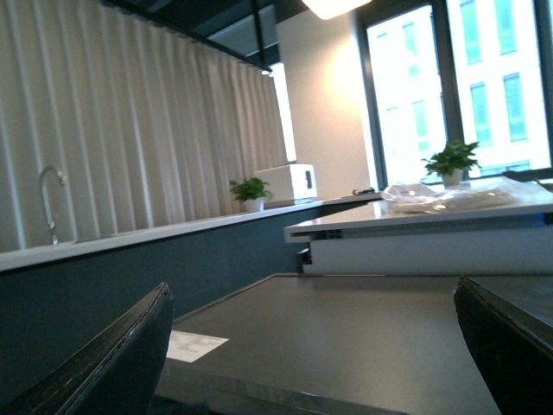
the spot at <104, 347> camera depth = 72 mm
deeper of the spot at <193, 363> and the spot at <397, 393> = the spot at <193, 363>
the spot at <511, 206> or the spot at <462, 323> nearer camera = the spot at <462, 323>
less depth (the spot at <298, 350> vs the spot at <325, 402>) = the spot at <325, 402>
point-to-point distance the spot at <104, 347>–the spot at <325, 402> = 310 mm
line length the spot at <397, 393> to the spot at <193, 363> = 255 mm
